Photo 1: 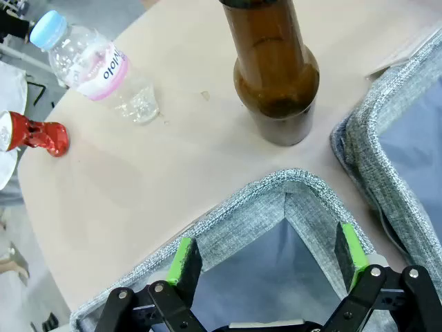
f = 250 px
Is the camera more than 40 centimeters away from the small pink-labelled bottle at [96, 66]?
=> No
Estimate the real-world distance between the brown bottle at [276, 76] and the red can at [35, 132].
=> 31.9 centimeters
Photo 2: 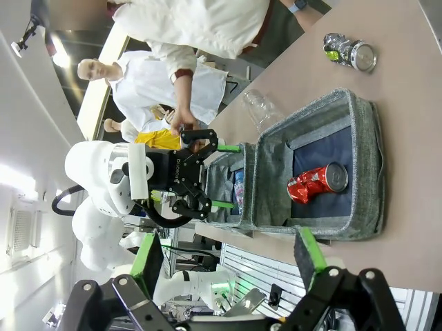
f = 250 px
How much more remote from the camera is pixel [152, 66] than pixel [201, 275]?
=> 31.9 centimeters
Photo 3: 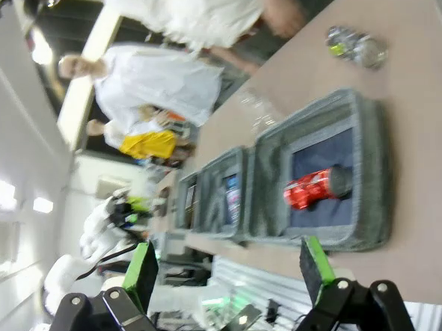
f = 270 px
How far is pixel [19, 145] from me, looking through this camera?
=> 271.2 centimeters
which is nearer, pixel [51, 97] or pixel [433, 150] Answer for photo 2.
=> Pixel [433, 150]
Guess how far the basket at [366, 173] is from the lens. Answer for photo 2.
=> 30.6 centimeters
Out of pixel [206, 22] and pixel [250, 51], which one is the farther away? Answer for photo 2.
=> Pixel [250, 51]
